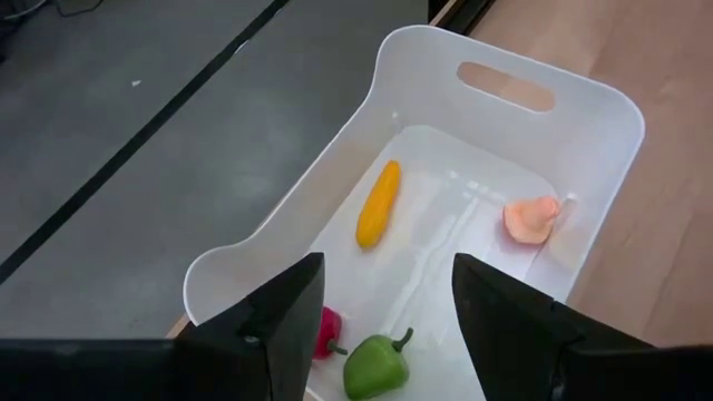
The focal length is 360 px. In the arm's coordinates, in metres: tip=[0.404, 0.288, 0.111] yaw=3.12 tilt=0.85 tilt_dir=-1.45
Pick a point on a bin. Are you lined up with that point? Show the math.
Bin: at (579, 133)
Spot straight below the gripper: (410, 328)
Error right in the picture ≈ 0.099 m
Error up in the picture ≈ 0.090 m
Picture right, in the arm's axes = (cos(yaw), sin(yaw)) = (cos(3.12), sin(3.12)) = (-1.000, 0.022)
Picture up, in the arm's axes = (-sin(yaw), cos(yaw)) = (-0.022, -1.000)
Move = error right × picture right + error up × picture up = 0.099 × (-1.000, 0.022) + 0.090 × (-0.022, -1.000) = (-0.101, -0.088) m
Goal = tip + move = (0.404, 0.288) + (-0.101, -0.088) = (0.303, 0.200) m
Distance to move = √((-0.101)² + (-0.088)²) = 0.134 m
Lined up (within 0.02 m)? 0.134 ≥ 0.02, so no
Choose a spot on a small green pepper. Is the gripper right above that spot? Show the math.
Small green pepper: at (374, 364)
Spot straight below the gripper: (410, 328)
Error right in the picture ≈ -0.019 m
Error up in the picture ≈ -0.020 m
Picture right, in the arm's axes = (cos(yaw), sin(yaw)) = (cos(3.12), sin(3.12)) = (-1.000, 0.022)
Picture up, in the arm's axes = (-sin(yaw), cos(yaw)) = (-0.022, -1.000)
Move = error right × picture right + error up × picture up = -0.019 × (-1.000, 0.022) + (-0.020) × (-0.022, -1.000) = (0.019, 0.020) m
Goal = tip + move = (0.404, 0.288) + (0.019, 0.020) = (0.423, 0.308) m
Distance to move = √(0.019² + 0.020²) = 0.028 m
Lined up (within 0.02 m)? 0.028 ≥ 0.02, so no
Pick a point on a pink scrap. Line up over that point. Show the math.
Pink scrap: at (530, 218)
Spot straight below the gripper: (410, 328)
Error right in the picture ≈ 0.073 m
Error up in the picture ≈ 0.056 m
Picture right, in the arm's axes = (cos(yaw), sin(yaw)) = (cos(3.12), sin(3.12)) = (-1.000, 0.022)
Picture up, in the arm's axes = (-sin(yaw), cos(yaw)) = (-0.022, -1.000)
Move = error right × picture right + error up × picture up = 0.073 × (-1.000, 0.022) + 0.056 × (-0.022, -1.000) = (-0.074, -0.054) m
Goal = tip + move = (0.404, 0.288) + (-0.074, -0.054) = (0.330, 0.234) m
Distance to move = √((-0.074)² + (-0.054)²) = 0.092 m
Lined up already (within 0.02 m)? 0.092 ≥ 0.02, so no
